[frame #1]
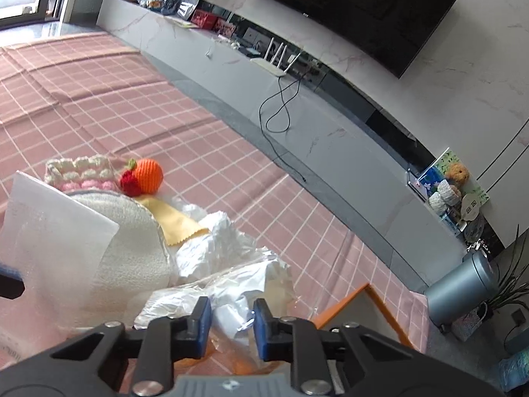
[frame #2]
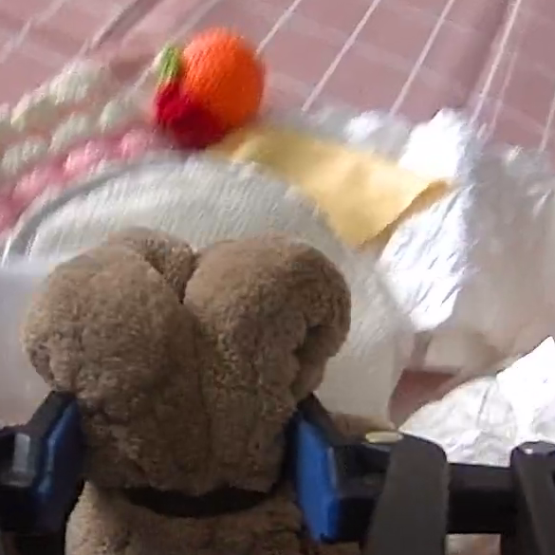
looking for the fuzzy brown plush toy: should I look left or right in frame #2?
left
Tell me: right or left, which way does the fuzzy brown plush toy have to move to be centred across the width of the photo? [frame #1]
left
